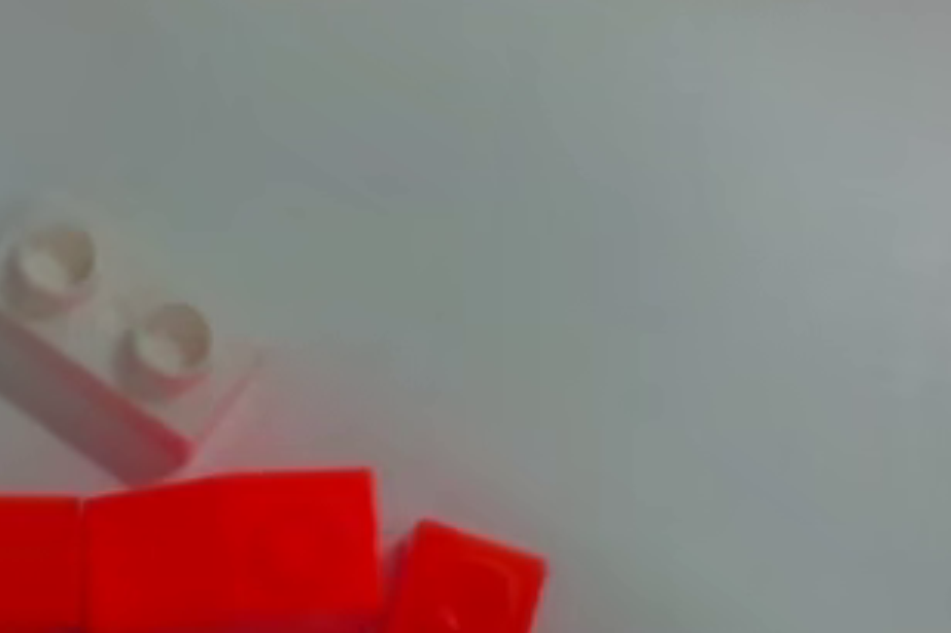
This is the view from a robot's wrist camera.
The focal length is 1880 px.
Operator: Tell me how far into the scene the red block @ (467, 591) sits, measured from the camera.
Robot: about 8.2 in
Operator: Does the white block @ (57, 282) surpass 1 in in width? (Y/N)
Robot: N
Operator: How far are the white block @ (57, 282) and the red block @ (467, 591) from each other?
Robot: about 2.3 in
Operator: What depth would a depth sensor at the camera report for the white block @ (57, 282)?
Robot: about 8.3 in
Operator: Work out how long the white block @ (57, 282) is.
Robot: about 1.3 in
